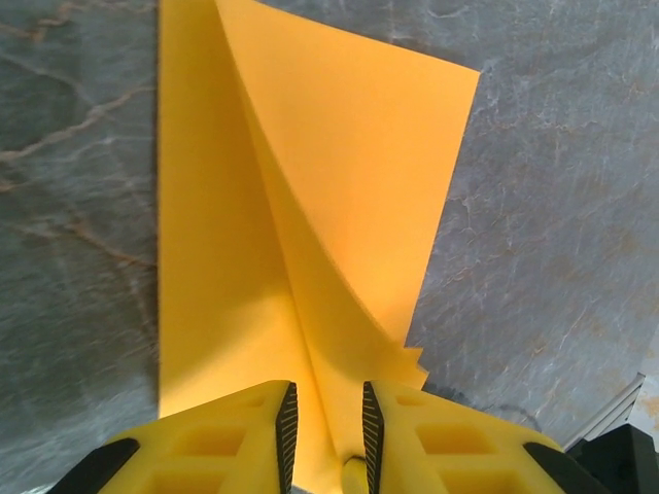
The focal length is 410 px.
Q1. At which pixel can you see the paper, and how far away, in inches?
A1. column 339, row 154, 4.3 in

